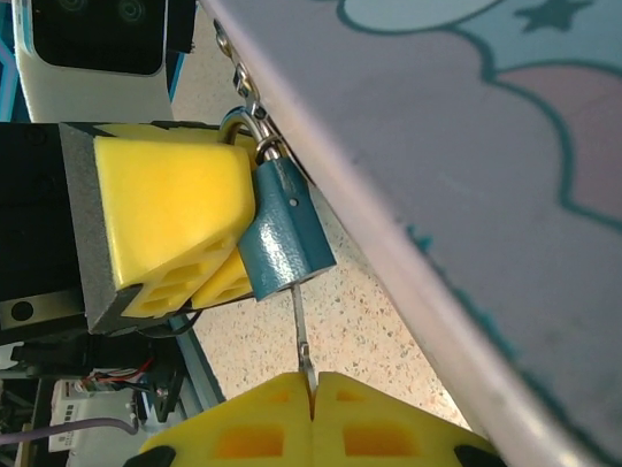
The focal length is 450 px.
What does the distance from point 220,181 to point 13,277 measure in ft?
0.289

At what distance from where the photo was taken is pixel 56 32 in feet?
0.447

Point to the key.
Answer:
(301, 334)

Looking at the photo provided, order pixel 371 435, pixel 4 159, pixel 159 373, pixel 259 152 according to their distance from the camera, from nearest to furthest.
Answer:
pixel 371 435
pixel 259 152
pixel 4 159
pixel 159 373

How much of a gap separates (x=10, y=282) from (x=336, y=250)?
6.58 inches

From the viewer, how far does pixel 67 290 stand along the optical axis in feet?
0.476

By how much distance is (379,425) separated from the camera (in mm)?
72

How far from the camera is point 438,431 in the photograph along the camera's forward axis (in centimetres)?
6.7

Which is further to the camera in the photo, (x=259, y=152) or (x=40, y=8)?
(x=40, y=8)

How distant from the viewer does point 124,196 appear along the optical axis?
3.76 inches

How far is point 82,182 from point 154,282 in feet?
0.104

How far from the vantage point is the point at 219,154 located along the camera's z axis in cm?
9.2

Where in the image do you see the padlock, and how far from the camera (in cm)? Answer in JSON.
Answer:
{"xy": [288, 236], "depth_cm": 8.8}

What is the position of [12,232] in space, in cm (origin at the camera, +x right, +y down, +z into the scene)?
(-8.9, 0.0, 13.3)

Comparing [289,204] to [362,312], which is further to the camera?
[362,312]

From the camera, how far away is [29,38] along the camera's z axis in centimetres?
13.5

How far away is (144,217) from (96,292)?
0.100ft

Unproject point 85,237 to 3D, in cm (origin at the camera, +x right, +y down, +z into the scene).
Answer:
(-5.7, 0.1, 11.2)

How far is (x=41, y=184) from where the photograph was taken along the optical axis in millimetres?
135
